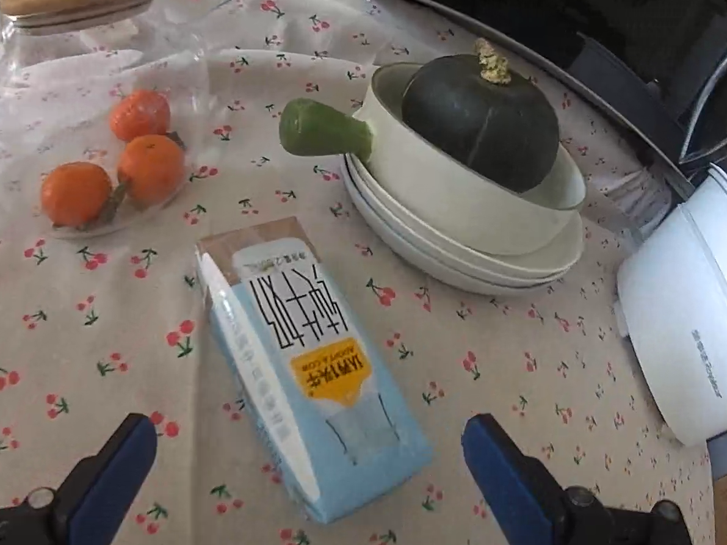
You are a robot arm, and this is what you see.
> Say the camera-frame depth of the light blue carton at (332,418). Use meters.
0.120
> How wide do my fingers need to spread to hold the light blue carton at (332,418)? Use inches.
1.9
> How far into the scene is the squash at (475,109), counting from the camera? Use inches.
6.2
